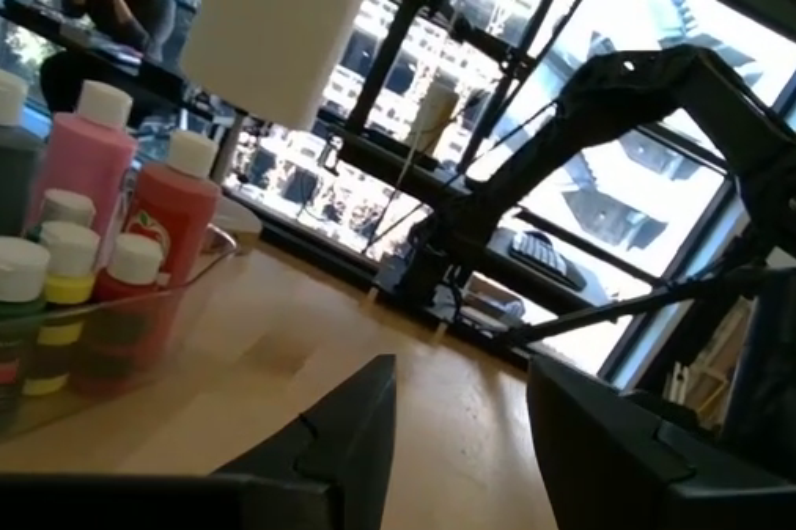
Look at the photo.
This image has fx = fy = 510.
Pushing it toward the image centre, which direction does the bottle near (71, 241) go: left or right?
right

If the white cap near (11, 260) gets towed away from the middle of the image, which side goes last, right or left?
right

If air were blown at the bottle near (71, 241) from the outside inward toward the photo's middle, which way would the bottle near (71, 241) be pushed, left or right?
right

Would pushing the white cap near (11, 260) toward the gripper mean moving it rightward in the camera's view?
yes

